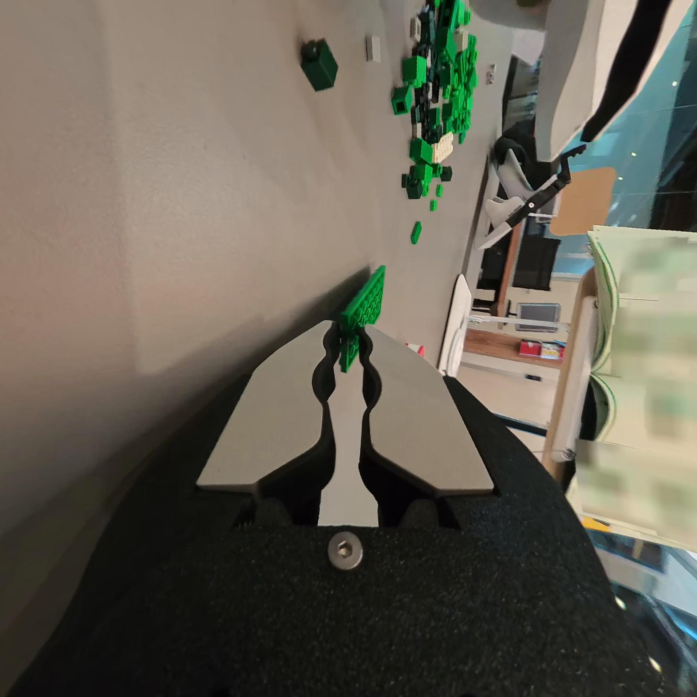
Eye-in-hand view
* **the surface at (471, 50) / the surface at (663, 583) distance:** 4.397 m.
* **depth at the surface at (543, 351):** 2.095 m.
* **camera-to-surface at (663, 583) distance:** 2.672 m.
